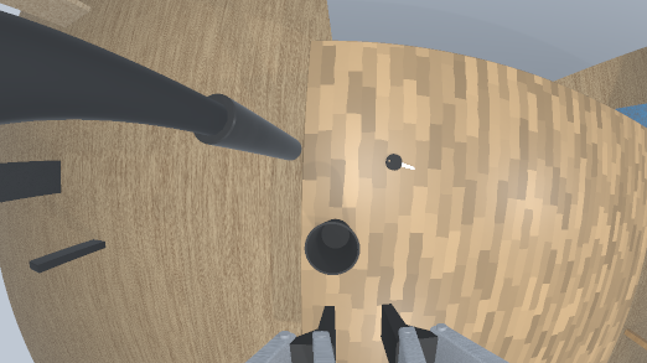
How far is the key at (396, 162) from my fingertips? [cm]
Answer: 32.1
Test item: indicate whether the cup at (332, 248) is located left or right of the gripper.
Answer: left
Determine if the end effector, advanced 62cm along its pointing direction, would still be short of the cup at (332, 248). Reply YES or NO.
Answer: NO.
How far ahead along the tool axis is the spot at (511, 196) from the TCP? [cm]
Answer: 28.3
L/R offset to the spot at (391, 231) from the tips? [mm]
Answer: 78 to the right
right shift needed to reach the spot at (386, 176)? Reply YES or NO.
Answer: YES.
